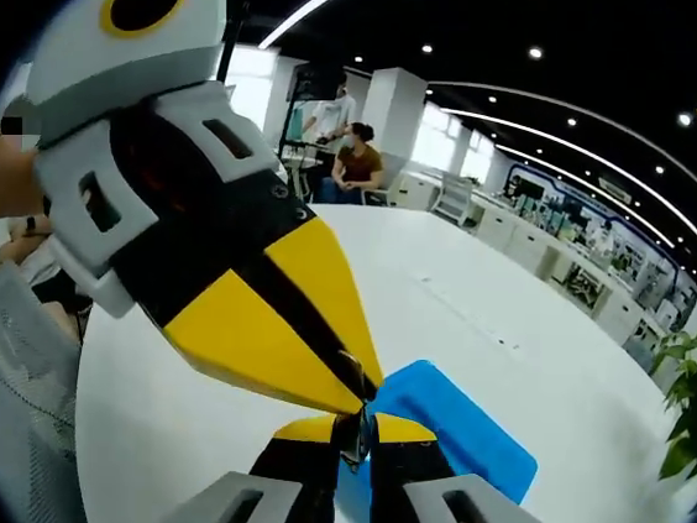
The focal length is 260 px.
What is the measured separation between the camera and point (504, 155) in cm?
515.7

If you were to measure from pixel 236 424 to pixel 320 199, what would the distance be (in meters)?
1.988

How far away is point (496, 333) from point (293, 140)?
183.7 cm

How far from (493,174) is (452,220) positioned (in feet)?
12.658

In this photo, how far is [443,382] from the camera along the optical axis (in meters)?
0.224

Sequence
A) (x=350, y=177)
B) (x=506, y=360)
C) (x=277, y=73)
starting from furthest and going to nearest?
(x=277, y=73) → (x=350, y=177) → (x=506, y=360)

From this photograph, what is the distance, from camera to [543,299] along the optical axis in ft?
1.981

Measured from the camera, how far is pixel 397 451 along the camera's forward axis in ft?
0.213

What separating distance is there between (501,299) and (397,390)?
16.71 inches

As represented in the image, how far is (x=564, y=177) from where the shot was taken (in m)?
4.115

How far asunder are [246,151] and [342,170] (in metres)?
2.203

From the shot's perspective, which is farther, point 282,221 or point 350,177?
point 350,177

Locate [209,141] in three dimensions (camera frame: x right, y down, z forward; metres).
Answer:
(-0.044, -0.039, 0.069)

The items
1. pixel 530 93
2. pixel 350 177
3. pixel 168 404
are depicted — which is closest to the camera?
pixel 168 404

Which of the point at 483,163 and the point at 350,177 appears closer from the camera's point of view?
the point at 350,177

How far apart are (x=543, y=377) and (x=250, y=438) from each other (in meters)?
0.439

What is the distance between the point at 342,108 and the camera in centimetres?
231.7

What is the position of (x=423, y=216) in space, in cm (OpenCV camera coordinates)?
(30.7, -18.7, 104.0)

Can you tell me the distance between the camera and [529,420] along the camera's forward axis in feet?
0.774

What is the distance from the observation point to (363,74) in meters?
3.872

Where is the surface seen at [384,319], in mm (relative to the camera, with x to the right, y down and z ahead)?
(54, 86, 378)

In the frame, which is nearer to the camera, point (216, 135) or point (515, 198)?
point (216, 135)

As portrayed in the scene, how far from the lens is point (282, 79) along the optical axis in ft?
11.348
